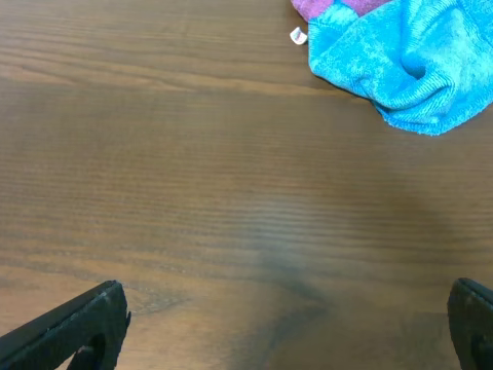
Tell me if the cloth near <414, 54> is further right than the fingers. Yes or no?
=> Yes
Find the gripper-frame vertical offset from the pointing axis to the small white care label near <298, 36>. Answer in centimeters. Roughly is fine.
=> Up: 7 centimeters
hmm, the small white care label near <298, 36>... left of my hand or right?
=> Right
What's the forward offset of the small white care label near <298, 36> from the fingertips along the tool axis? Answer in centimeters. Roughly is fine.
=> 31 centimeters
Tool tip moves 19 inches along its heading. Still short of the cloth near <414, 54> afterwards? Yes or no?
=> No
